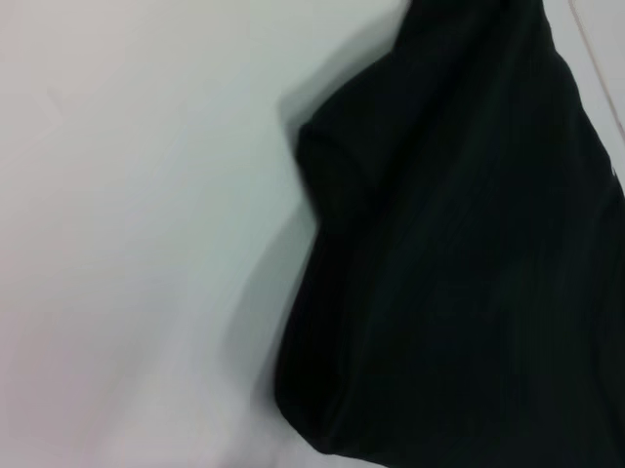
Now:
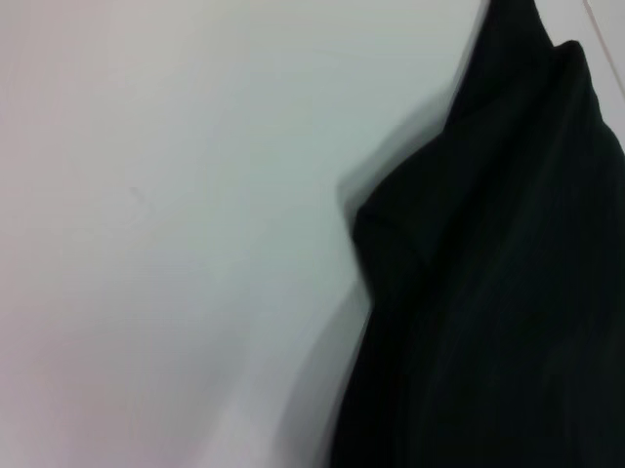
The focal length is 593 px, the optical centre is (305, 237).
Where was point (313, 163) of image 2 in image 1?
[252, 78]
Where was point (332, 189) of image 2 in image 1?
[273, 107]
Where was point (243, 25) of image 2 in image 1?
out of view
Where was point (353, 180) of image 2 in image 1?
[295, 99]
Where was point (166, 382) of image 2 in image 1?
[97, 299]
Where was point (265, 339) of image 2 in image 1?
[203, 259]
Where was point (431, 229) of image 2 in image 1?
[377, 150]
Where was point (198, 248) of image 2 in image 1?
[127, 162]
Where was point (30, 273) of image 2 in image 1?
out of view
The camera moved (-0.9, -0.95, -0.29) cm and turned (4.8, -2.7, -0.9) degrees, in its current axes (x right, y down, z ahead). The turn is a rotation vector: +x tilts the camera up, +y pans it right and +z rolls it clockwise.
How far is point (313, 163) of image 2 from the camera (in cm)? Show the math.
Same point in image 1: (252, 78)
Lens distortion: small
Corrected for the turn = (252, 78) rotated by (-4.8, 2.7, 0.9) degrees = (283, 130)
Disparity in y = 130 - 163 = -33 px
Pixels from centre = 130 - 237 = -107 px
Depth = (focal length * move down - pixels from centre * move ahead) / disparity = (593 * (-0.95) - (-107) * (-0.29)) / (-33) = (-563.35 - 31.03) / (-33) = -594.38 / (-33) = 18.0 cm
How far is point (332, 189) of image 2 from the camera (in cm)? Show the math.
Same point in image 1: (273, 107)
Lens distortion: small
Corrected for the turn = (273, 107) rotated by (-4.8, 2.7, 0.9) degrees = (303, 158)
Disparity in y = 158 - 189 = -31 px
Pixels from centre = 158 - 237 = -79 px
Depth = (focal length * move down - pixels from centre * move ahead) / disparity = (593 * (-0.95) - (-79) * (-0.29)) / (-31) = (-563.35 - 22.91) / (-31) = -586.26 / (-31) = 18.9 cm
